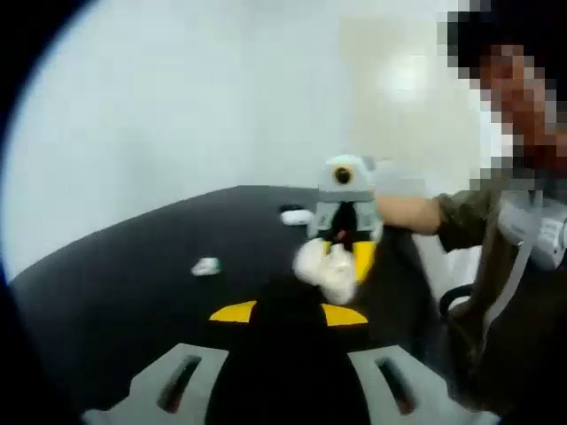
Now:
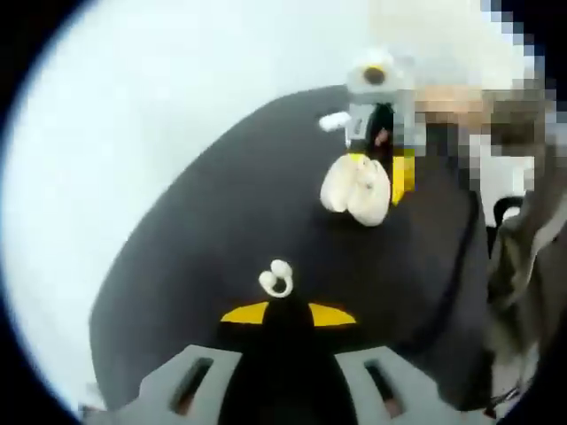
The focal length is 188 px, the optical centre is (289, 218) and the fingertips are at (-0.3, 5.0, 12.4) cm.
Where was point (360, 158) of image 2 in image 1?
[329, 245]
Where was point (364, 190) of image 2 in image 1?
[335, 272]
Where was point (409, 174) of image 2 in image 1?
[369, 265]
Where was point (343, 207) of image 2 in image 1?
[315, 282]
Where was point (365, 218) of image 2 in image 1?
[333, 296]
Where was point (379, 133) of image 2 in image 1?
[341, 231]
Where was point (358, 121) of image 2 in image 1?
[322, 217]
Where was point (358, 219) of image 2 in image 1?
[327, 296]
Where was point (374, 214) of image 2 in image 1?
[339, 294]
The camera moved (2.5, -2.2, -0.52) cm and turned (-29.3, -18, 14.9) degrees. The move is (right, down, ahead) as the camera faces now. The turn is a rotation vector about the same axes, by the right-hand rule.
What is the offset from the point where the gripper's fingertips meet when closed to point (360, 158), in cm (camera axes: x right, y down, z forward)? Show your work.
In image 1: (329, 245)
Lens distortion: too large to triangulate
Depth ~ 16.0 cm
Right of the camera ~ 6.6 cm
Down from the camera ~ -5.5 cm
Offset = (right, down, depth) - fingertips = (6.6, -5.5, 16.0) - (-0.3, 5.0, 12.4) = (6.9, -10.5, 3.6) cm
Is that point where the fingertips would close? no
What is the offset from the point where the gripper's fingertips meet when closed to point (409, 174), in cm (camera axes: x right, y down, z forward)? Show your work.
In image 1: (369, 265)
Lens distortion: too large to triangulate
Depth ~ 15.1 cm
Right of the camera ~ 11.6 cm
Down from the camera ~ -4.2 cm
Offset = (right, down, depth) - fingertips = (11.6, -4.2, 15.1) - (-0.3, 5.0, 12.4) = (11.9, -9.2, 2.7) cm
Is that point where the fingertips would close? no
